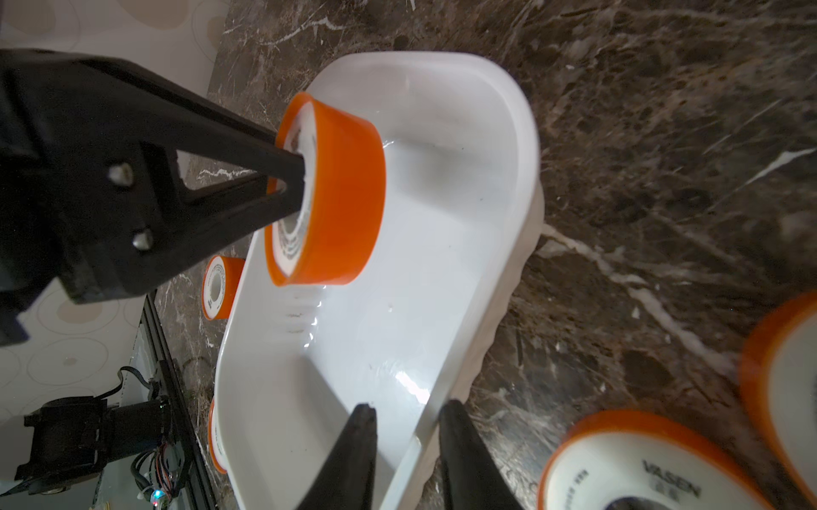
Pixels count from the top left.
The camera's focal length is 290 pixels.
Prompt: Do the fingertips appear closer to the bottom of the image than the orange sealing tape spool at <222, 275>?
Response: Yes.

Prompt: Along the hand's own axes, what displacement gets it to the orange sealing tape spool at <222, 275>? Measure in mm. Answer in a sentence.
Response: Measured from the fingertips in the gripper's frame, the orange sealing tape spool at <222, 275> lies 216 millimetres left, 81 millimetres down and 221 millimetres forward.

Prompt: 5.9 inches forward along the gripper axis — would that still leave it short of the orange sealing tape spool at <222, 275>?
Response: yes

